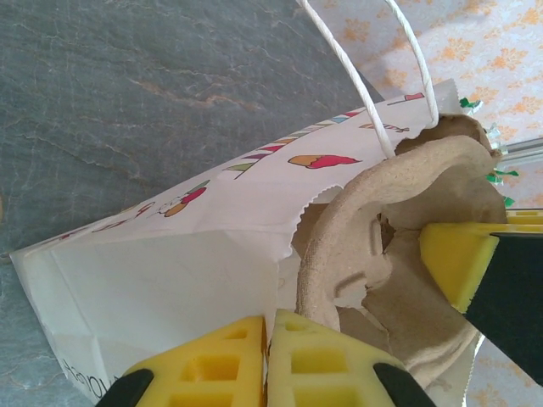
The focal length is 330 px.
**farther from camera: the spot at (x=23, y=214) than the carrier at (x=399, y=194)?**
Yes

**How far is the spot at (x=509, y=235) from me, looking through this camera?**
11.8 cm

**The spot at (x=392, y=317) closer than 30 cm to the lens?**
Yes

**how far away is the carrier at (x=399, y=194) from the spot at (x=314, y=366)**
6.4 cm

